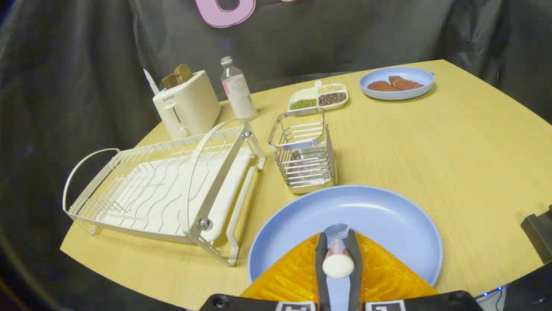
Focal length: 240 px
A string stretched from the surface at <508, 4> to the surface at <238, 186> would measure 49.4 inches.
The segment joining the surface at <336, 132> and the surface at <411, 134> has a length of 6.1 inches.
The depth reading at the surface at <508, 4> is 17.8 inches.
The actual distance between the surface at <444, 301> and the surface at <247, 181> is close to 14.4 inches.
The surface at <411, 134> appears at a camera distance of 15.8 inches.
